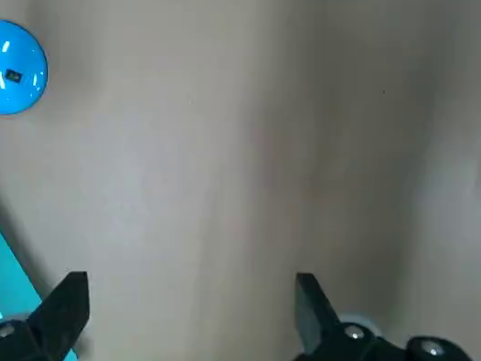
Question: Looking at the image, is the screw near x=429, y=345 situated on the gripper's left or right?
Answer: Right

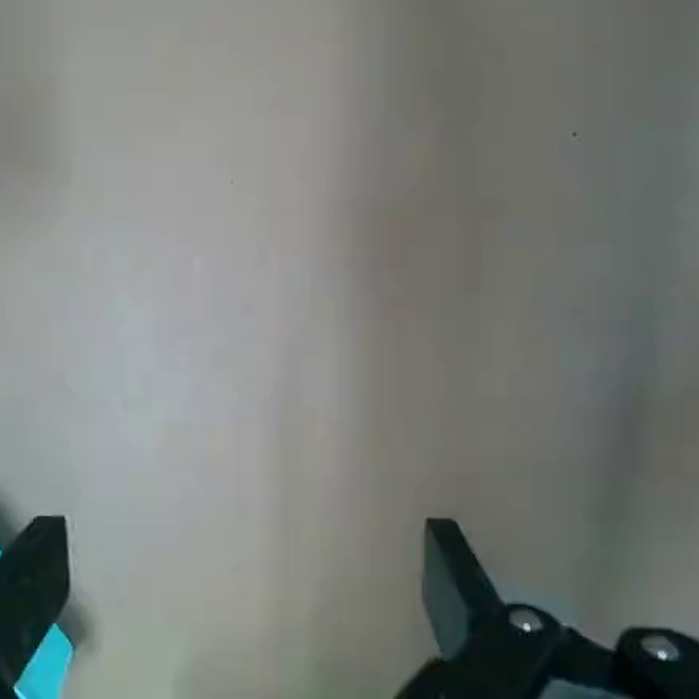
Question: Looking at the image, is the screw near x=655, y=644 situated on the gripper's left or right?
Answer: Right

